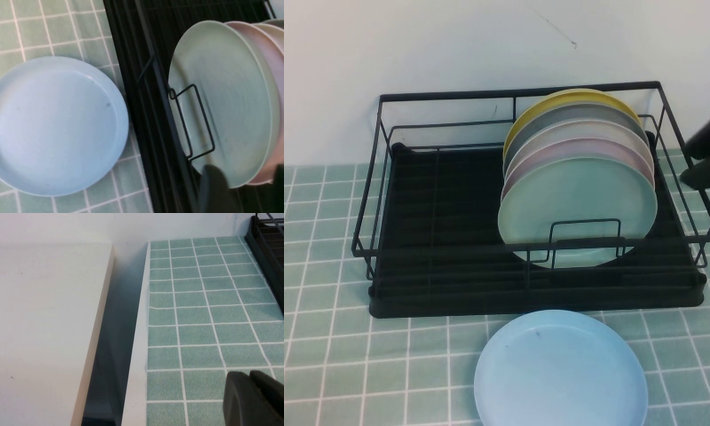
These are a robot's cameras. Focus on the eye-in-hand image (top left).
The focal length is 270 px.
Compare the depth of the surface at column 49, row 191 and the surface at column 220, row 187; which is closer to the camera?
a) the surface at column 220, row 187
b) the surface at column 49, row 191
a
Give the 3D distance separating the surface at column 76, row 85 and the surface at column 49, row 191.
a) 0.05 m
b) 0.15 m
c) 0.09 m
b
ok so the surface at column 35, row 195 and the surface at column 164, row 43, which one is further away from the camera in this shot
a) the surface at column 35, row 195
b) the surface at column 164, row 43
b
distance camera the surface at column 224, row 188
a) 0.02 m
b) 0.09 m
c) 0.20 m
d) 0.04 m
b
